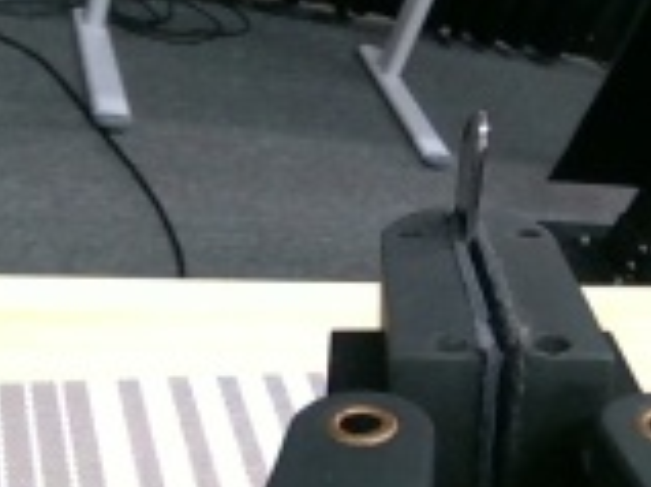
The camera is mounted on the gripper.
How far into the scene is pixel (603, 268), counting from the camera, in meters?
1.85
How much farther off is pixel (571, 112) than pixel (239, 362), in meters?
2.16
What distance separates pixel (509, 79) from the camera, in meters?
2.62
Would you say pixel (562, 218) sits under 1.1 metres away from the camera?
No.
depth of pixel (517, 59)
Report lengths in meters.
2.78
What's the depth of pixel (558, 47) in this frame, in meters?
2.82
